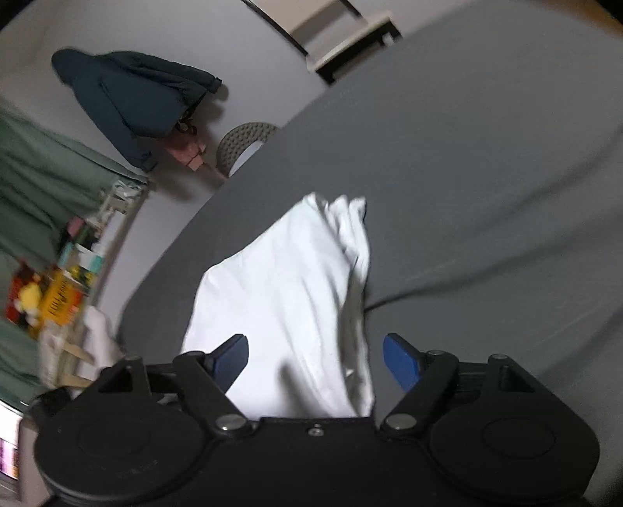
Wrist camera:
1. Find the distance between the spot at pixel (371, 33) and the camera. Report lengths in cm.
Its depth is about 77.6 cm.
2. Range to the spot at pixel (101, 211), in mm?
I'd say 1133 mm.
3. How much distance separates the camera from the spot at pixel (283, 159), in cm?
Estimated at 40.3 cm.
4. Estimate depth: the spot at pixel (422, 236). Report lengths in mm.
Maybe 180 mm.
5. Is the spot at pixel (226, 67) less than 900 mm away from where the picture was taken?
no
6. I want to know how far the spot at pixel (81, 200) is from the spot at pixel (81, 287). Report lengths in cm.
Roughly 64.2 cm.
